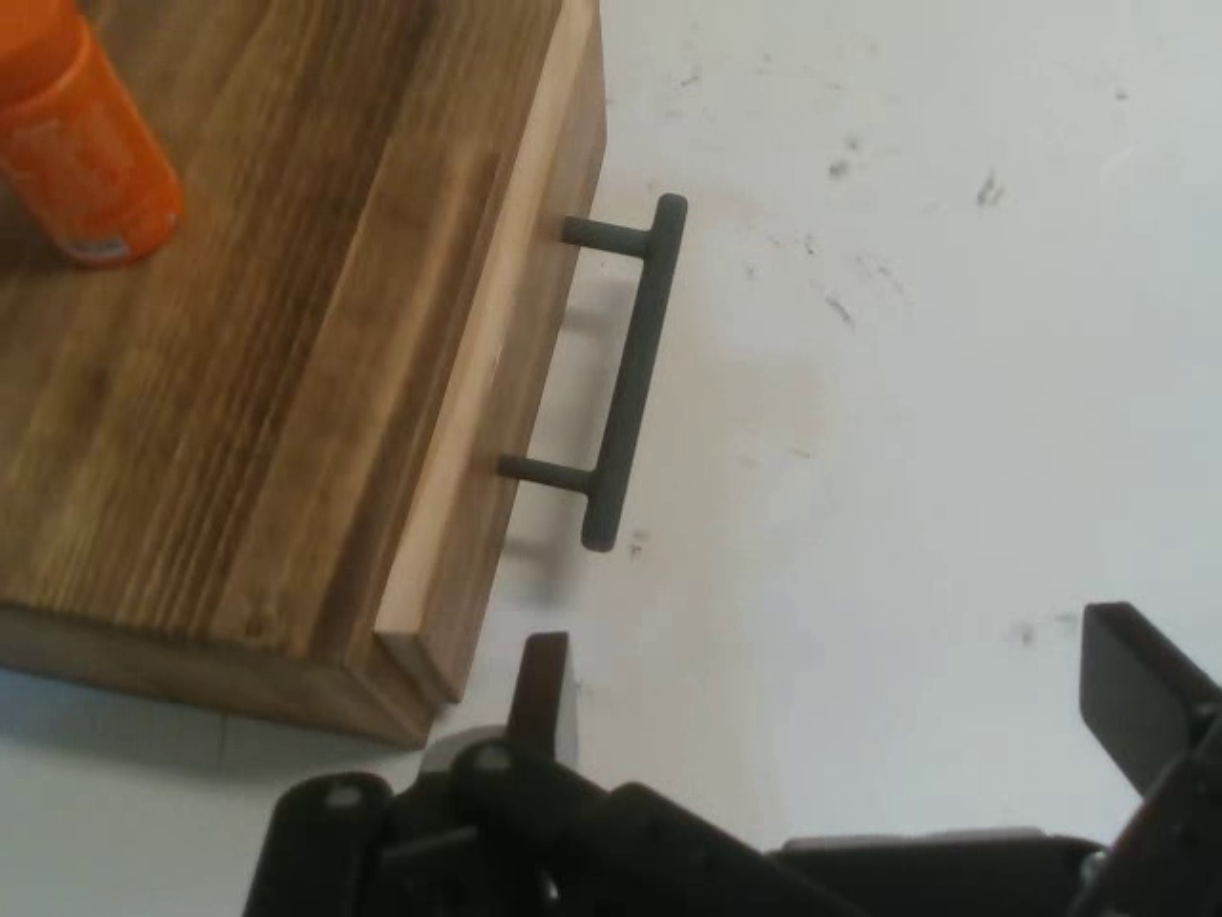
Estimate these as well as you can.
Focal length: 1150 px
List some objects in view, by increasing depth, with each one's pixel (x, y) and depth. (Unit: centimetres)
- orange bottle: [75, 148], 40.8 cm
- wooden drawer box: [249, 467], 41.9 cm

